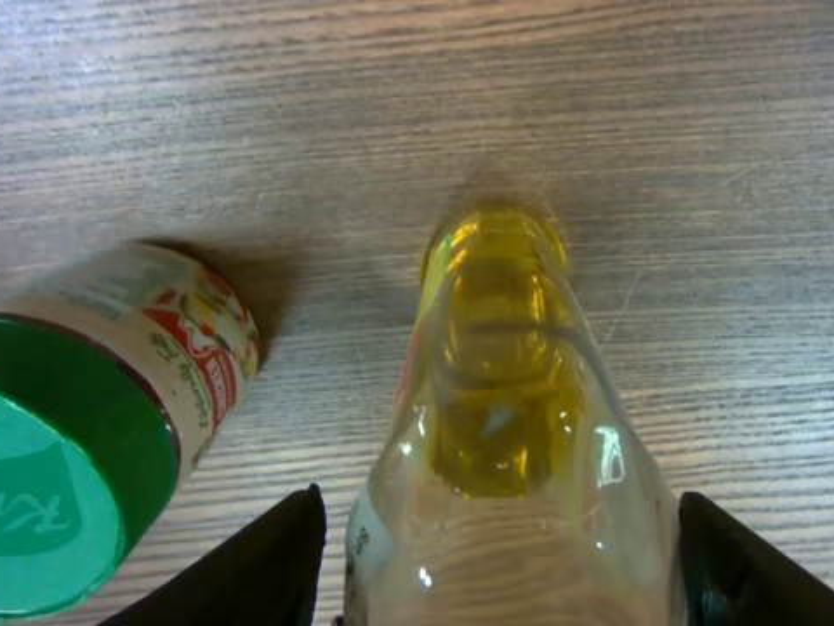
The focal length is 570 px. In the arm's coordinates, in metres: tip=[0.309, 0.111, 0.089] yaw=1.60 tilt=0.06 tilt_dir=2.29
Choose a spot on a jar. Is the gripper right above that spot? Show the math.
Jar: pixel (105, 362)
Where the gripper would land: (485, 300)
Gap right in the image ≈ -0.086 m
Gap up in the image ≈ 0.011 m (measured parallel to the ground, though from here the point appears below the landing spot)
Image right, in the arm's axes = (cos(yaw), sin(yaw)) = (cos(1.60), sin(1.60)) = (-0.029, 1.000)
Image up, in the arm's axes = (-sin(yaw), cos(yaw)) = (-1.000, -0.029)
Move = gap right × image right + gap up × image up = -0.086 × (-0.029, 1.000) + 0.011 × (-1.000, -0.029) = (-0.009, -0.086) m
Target = tip + move = (0.309, 0.111) + (-0.009, -0.086) = (0.300, 0.025) m
Distance to move = √((-0.009)² + (-0.086)²) = 0.086 m
Lined up (within 0.02 m)? 0.086 ≥ 0.02, so no
